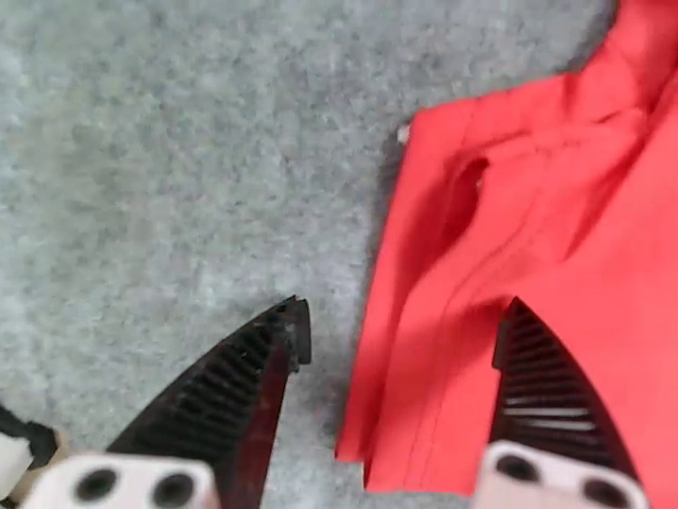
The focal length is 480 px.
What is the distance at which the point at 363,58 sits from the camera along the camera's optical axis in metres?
0.102

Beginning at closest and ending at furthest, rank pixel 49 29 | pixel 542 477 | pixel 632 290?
pixel 542 477
pixel 49 29
pixel 632 290

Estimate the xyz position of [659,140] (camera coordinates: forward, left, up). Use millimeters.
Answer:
(99, -67, 22)

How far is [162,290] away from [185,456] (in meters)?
0.059

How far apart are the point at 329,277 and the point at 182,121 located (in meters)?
0.052

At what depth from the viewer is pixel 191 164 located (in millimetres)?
113

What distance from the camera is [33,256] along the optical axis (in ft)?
0.411

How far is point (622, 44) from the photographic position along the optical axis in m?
0.097

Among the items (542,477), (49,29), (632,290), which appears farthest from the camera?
(632,290)

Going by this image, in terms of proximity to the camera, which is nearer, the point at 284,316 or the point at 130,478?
the point at 130,478

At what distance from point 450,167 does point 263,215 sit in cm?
4.6

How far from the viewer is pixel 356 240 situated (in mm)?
122

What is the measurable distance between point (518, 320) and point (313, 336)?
0.055 meters

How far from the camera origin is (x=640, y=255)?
0.390 feet

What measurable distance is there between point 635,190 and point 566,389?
0.157 feet

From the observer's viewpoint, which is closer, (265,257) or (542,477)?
(542,477)

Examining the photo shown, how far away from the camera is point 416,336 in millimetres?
121

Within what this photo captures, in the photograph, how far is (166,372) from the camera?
0.143 metres

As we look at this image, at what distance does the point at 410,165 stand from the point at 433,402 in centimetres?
6.6

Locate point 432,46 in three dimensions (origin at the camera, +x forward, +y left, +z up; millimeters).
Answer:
(101, -21, 42)

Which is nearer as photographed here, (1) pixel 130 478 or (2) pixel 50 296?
(1) pixel 130 478

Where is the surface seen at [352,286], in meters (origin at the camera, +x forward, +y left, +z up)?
(0.128, -0.005, -0.010)

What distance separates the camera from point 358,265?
0.411 ft
